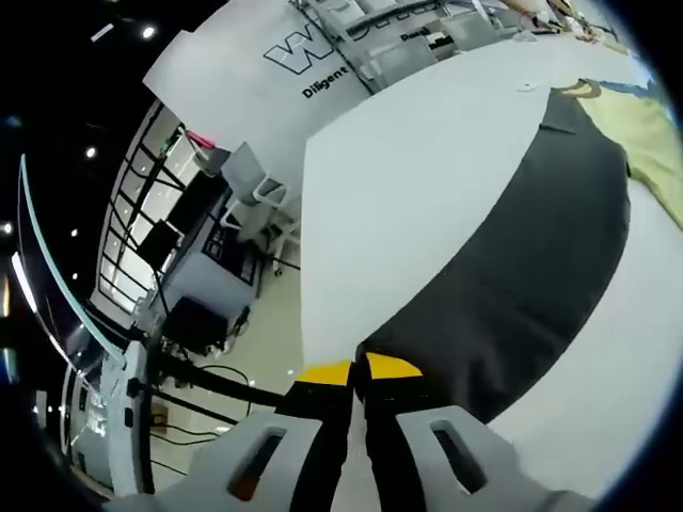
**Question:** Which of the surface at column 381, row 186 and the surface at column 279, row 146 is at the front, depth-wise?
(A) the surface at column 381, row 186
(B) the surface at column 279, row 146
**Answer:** A

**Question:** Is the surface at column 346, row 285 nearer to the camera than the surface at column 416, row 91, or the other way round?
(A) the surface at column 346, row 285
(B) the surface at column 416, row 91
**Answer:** A

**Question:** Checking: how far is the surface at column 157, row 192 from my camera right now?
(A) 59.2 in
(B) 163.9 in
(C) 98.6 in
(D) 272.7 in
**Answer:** C

